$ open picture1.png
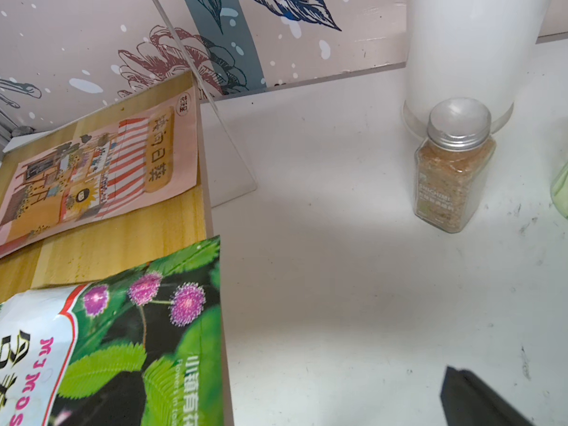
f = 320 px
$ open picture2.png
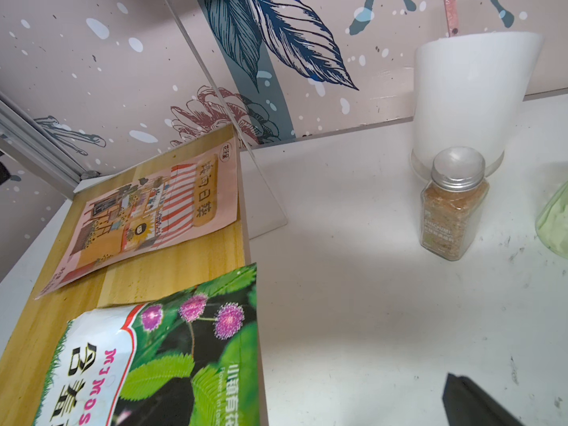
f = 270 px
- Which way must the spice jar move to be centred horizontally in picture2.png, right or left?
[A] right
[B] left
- B
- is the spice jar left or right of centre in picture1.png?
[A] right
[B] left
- A
